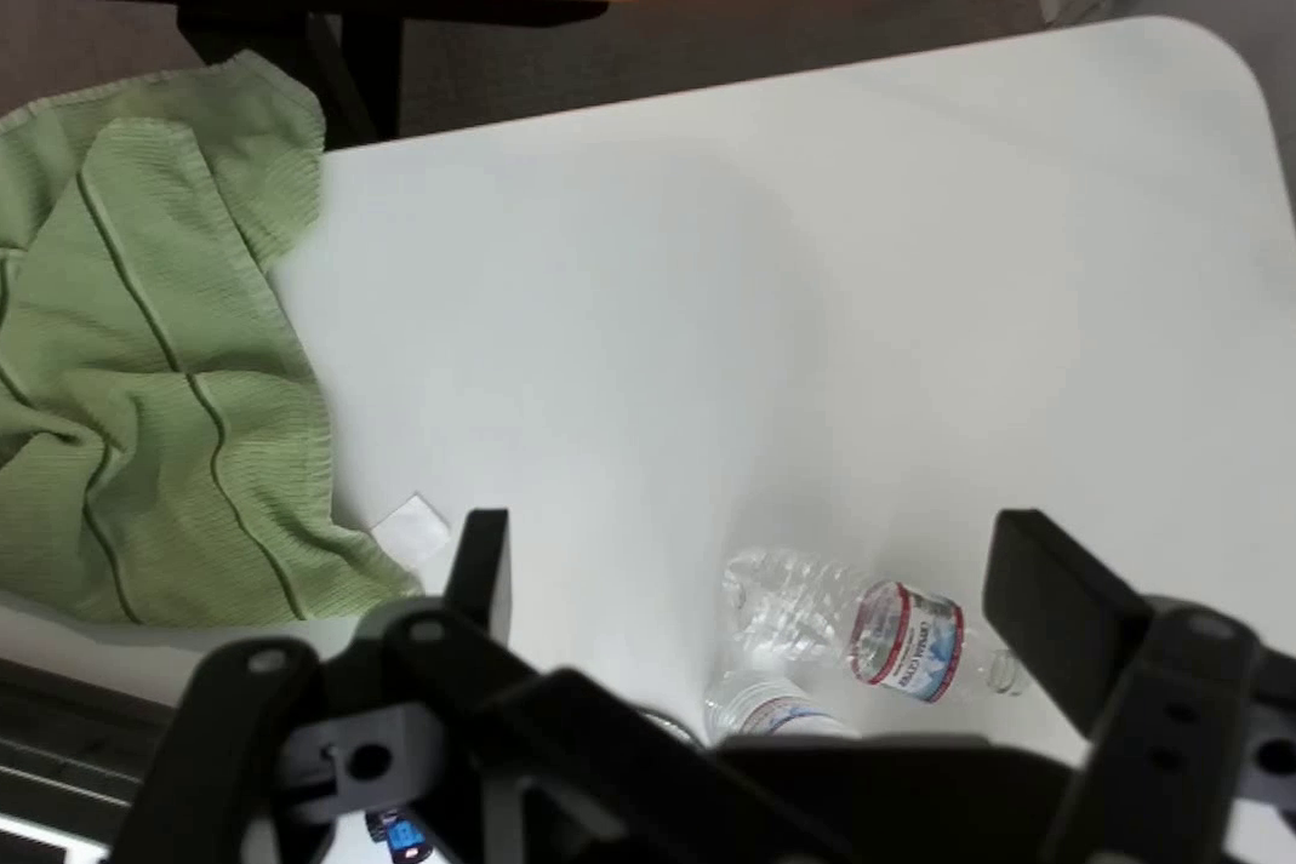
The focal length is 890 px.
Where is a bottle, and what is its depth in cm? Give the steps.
Location: (815, 613)
Endpoints: (864, 682), (887, 582)
Apparent size = √((887 - 864)² + (682 - 582)²) = 103 px
Actual size ≈ 6.3 cm
Distance from the camera = focal length · actual size / apparent size = 890 · 6.3 / 103 = 54.4 cm
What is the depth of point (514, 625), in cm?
57.3
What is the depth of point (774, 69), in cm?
142.5
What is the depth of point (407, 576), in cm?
56.0
